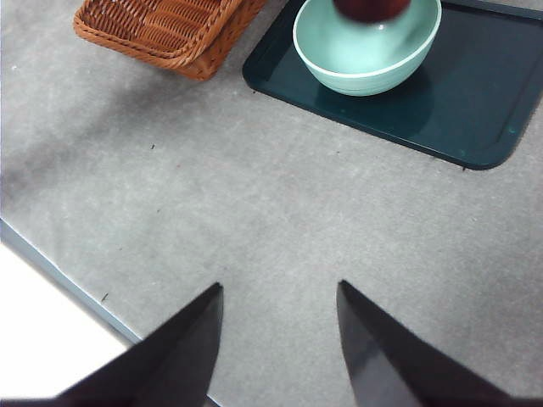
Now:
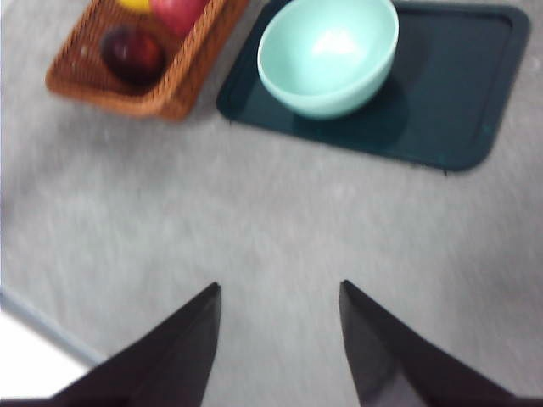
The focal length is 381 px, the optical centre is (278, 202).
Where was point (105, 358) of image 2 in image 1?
[98, 302]
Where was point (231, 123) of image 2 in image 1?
[254, 91]
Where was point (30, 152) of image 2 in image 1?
[47, 92]
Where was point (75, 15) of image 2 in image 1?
out of view
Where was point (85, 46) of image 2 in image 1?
out of view
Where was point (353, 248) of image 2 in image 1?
[360, 228]
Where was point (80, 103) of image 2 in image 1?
[104, 51]
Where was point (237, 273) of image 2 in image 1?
[241, 237]
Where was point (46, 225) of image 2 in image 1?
[54, 166]
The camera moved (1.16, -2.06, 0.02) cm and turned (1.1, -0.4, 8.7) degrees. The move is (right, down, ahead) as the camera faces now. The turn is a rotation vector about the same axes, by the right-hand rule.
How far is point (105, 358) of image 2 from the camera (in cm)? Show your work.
Match in image 1: (98, 302)
Lens distortion: small
With the camera's turn undone = (98, 302) rotated by (-1.1, 0.4, -8.7) degrees = (118, 336)
Disparity in y = 336 − 358 = -22 px
Pixels from centre = 336 − 202 = 134 px
Depth = (focal length × move down − pixels from centre × move ahead) ÷ disparity = (381 × (-2.06) − 134 × 0.02) ÷ (-22) = (-784.86 − 2.68) ÷ (-22) = -787.54 ÷ (-22) = 35.8 cm
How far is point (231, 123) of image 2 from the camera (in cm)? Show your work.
Match in image 1: (254, 91)
Lens distortion: small
With the camera's turn undone = (254, 91) rotated by (-1.1, 0.4, -8.7) degrees = (241, 104)
Disparity in y = 104 − 123 = -19 px
Pixels from centre = 104 − 202 = -98 px
Depth = (focal length × move down − pixels from centre × move ahead) ÷ disparity = (381 × (-2.06) − (-98) × 0.02) ÷ (-19) = (-784.86 − (-1.96)) ÷ (-19) = -782.9 ÷ (-19) = 41.2 cm
